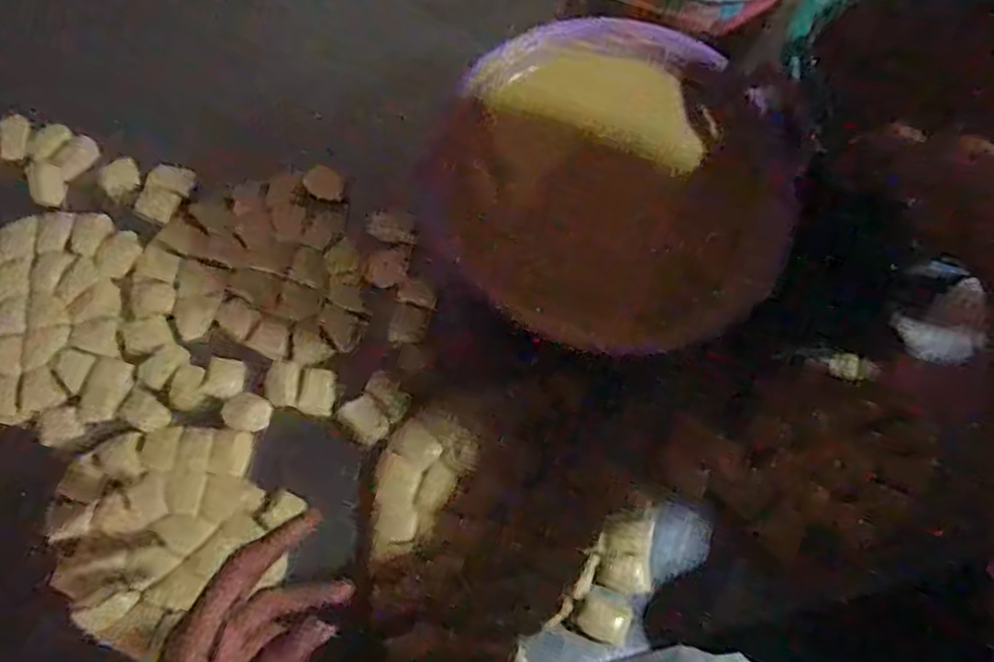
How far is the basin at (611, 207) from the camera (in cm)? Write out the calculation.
Edges: (426, 187), (796, 187)
Real size ≈ 32.3 cm
Apparent size = 796 - 426 = 370 px
Focal length ≈ 730 px
Distance from the camera = focal length · real size / apparent size = 730 · 32.3 / 370 = 63.7 cm
